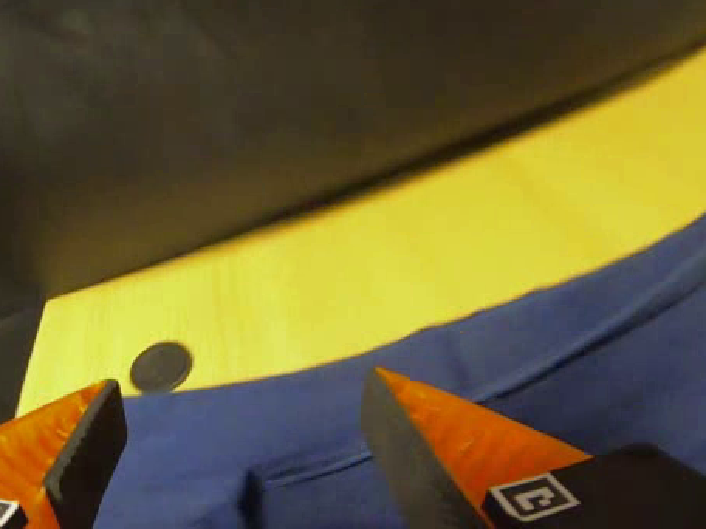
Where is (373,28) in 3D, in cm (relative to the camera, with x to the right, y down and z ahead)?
(2.6, -21.8, 36.9)

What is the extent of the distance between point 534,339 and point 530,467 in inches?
8.28

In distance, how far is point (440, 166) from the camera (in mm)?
493

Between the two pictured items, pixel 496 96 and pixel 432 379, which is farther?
pixel 496 96

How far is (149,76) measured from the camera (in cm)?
33.3

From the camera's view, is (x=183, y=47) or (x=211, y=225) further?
(x=211, y=225)

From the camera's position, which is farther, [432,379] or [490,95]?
[490,95]

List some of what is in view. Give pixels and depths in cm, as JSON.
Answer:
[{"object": "table", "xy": [424, 262], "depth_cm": 39.6}]

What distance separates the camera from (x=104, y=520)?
247 millimetres

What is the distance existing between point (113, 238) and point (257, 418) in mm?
266

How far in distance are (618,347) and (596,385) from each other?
0.033 meters

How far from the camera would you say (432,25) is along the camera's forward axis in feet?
1.262

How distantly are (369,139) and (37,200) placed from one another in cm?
32.2

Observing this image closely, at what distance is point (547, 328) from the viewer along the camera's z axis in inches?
11.90

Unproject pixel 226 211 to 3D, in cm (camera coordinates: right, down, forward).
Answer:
(-12.1, -5.7, 46.1)

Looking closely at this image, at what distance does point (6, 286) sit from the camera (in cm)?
43.8

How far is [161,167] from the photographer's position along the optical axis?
15.92 inches

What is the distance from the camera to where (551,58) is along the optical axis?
17.97 inches
